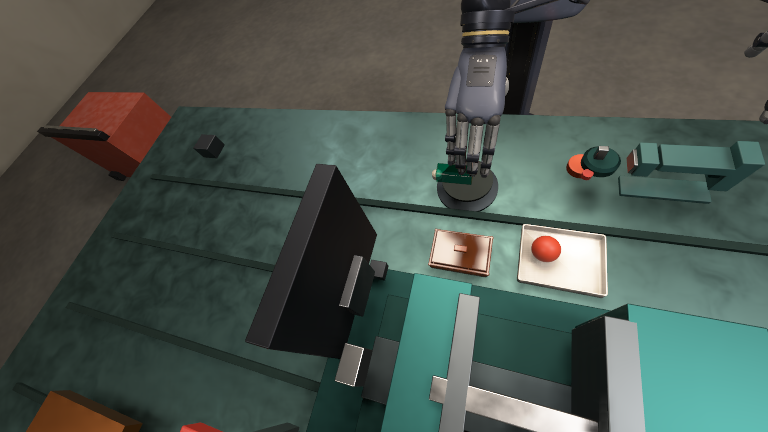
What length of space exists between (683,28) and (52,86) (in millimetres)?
5139

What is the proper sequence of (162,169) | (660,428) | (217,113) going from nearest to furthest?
1. (660,428)
2. (162,169)
3. (217,113)

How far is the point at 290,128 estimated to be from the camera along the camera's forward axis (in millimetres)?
1030

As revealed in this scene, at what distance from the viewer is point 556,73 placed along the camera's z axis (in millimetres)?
1914

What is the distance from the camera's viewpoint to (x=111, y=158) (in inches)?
82.40

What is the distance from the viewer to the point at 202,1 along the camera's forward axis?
11.400ft

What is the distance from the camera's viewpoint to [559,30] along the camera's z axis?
2.073m

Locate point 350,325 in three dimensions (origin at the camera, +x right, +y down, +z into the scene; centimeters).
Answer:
(-5.5, 17.9, 50.6)

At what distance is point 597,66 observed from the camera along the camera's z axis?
6.133ft

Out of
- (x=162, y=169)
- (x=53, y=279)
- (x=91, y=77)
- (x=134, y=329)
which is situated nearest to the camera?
(x=134, y=329)

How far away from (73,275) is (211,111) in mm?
685

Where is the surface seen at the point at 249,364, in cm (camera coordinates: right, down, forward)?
(-30.0, 33.1, 69.0)

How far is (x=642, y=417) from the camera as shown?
326 millimetres

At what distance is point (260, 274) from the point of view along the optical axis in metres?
0.804

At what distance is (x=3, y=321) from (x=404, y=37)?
10.950 feet

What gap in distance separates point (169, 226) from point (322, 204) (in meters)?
0.826

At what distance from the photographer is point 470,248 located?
682mm

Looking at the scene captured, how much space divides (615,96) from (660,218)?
147.5cm

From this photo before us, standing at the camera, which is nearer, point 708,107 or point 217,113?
point 217,113

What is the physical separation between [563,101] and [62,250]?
3.430 metres

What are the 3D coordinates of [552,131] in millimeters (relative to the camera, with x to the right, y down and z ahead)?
(439, -220, 807)

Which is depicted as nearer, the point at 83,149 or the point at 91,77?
the point at 83,149

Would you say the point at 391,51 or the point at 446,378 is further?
the point at 391,51
